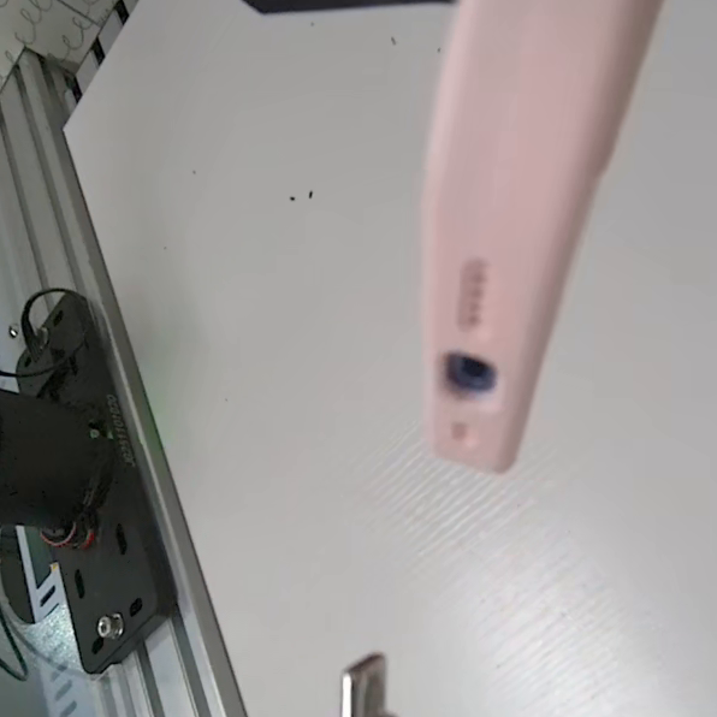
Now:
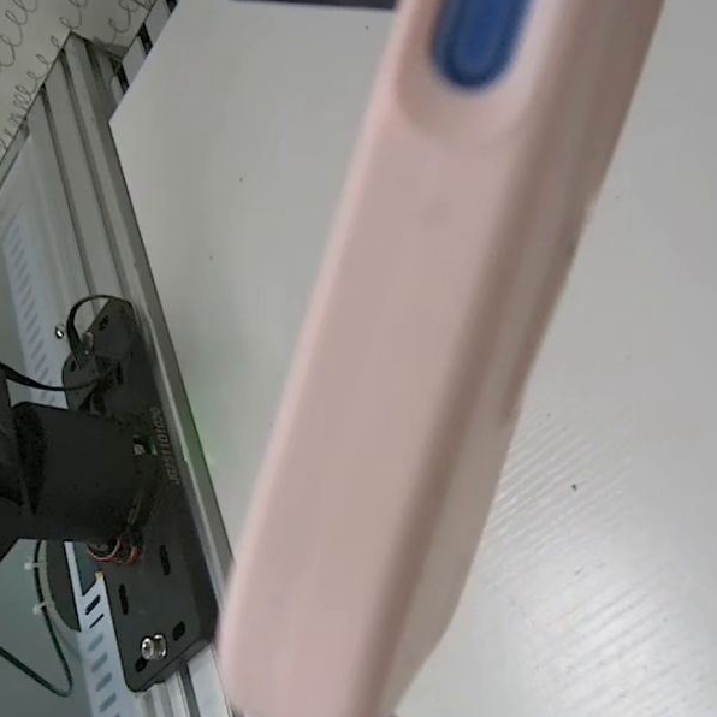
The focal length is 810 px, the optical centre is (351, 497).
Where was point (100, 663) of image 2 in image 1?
[55, 652]
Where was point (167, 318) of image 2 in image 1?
[122, 309]
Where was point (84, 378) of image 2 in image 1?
[39, 368]
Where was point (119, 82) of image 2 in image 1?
[73, 93]
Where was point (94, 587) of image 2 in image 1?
[48, 578]
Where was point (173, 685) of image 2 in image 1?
[130, 665]
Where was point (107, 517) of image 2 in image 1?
[62, 501]
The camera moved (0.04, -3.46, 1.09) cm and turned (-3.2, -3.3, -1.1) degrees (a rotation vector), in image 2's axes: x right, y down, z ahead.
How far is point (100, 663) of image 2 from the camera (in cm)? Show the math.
In image 1: (55, 652)
Lens distortion: small, but non-square pixels can throw off triangulation
Estimated depth ≈ 44.9 cm
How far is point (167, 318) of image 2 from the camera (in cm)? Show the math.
In image 1: (122, 309)
Lens distortion: small, but non-square pixels can throw off triangulation
Estimated depth ≈ 43.9 cm
